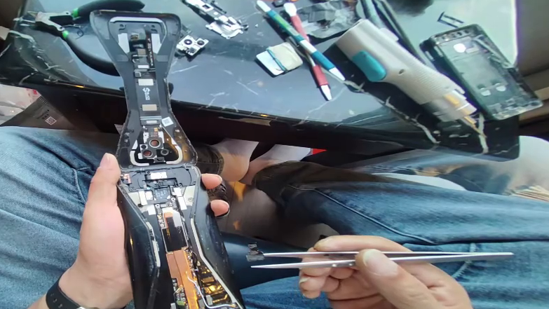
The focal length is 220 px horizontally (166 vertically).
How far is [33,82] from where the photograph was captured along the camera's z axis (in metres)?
0.15

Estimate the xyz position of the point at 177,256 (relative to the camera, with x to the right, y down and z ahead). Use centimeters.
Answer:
(-6.3, 9.9, 13.9)

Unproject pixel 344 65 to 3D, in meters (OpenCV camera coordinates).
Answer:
(0.064, -0.125, 0.321)

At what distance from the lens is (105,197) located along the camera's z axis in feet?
0.41

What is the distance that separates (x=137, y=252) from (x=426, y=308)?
0.559ft

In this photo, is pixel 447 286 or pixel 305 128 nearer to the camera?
pixel 447 286

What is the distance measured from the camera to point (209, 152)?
1.432 ft

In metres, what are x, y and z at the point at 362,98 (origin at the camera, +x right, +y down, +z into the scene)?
(0.082, -0.075, 0.314)

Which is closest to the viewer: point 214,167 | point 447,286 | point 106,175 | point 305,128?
point 106,175

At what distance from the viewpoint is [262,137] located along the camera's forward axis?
1.660 feet

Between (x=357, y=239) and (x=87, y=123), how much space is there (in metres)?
0.34

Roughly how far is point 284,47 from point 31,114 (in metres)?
0.67

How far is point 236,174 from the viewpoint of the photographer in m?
0.50

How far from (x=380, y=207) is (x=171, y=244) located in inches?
10.79

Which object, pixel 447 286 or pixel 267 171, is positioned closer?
pixel 447 286

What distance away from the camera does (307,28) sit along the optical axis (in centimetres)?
31.0

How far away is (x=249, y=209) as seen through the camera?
842 mm

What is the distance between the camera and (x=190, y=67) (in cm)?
23.5

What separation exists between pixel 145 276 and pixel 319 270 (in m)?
0.12

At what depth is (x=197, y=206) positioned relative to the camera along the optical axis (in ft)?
0.55

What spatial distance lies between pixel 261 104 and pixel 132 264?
0.759 ft

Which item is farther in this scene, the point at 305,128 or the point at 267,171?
the point at 267,171

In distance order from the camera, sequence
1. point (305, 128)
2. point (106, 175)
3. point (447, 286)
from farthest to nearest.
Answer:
point (305, 128) > point (447, 286) > point (106, 175)
